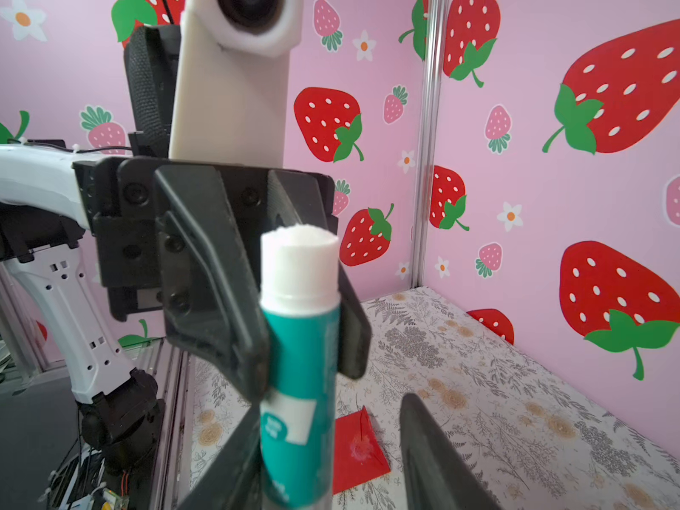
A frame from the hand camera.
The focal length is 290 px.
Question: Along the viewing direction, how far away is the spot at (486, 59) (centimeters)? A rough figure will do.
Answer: It's about 66 centimeters away.

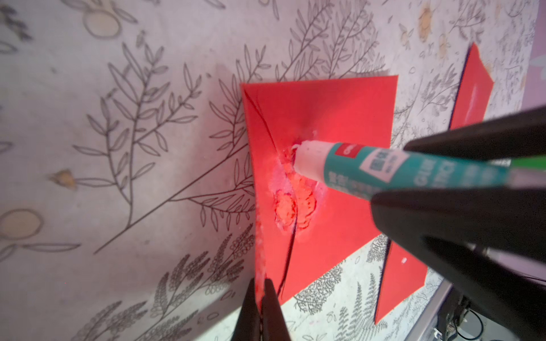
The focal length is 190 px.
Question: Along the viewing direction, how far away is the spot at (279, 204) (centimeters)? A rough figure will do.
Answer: It's about 9 centimeters away.

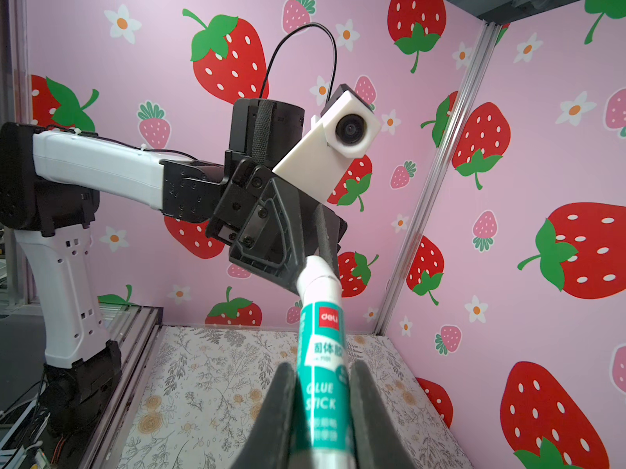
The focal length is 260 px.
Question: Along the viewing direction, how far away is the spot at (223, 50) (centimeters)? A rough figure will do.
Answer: It's about 61 centimeters away.

